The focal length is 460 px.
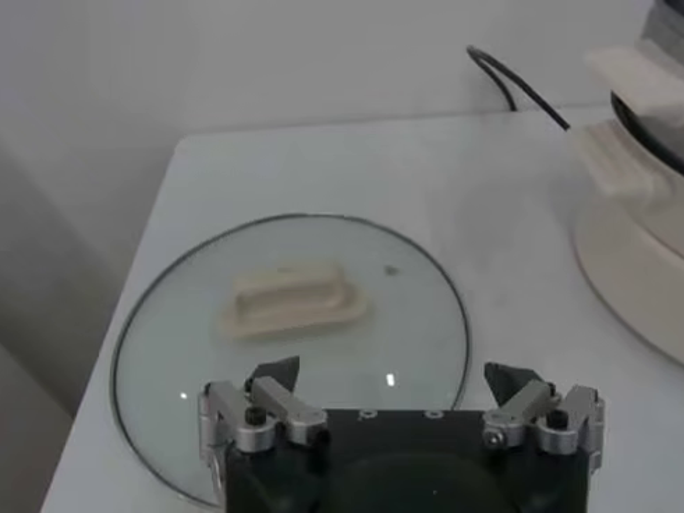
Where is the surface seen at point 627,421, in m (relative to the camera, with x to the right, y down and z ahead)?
(0.198, 0.115, 0.304)

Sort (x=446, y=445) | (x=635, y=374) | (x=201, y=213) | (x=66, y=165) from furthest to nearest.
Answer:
(x=66, y=165) > (x=201, y=213) > (x=635, y=374) > (x=446, y=445)

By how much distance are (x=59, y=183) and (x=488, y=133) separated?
1.895ft

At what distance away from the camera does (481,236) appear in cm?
44.4

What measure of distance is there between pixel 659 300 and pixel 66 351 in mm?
952

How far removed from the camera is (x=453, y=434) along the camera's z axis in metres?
0.148

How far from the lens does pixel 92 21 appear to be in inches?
20.08

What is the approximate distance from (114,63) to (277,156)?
0.212 m

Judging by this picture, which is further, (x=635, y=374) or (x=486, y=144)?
(x=486, y=144)

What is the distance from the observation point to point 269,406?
0.164 metres

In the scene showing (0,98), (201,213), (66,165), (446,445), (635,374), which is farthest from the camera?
(66,165)

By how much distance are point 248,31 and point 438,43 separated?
224 millimetres

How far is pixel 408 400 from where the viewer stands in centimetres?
32.2

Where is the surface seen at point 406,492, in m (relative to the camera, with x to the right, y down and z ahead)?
(0.017, 0.062, 0.119)

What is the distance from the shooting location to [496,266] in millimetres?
414

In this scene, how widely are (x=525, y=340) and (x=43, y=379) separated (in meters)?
0.952

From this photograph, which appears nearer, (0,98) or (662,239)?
(662,239)

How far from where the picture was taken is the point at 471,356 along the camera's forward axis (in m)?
0.344

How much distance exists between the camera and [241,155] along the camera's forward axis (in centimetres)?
56.2

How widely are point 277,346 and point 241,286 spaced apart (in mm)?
58

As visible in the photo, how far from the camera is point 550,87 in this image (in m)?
0.603

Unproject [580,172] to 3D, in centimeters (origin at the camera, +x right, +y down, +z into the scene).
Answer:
(27.5, -9.7, 51.2)
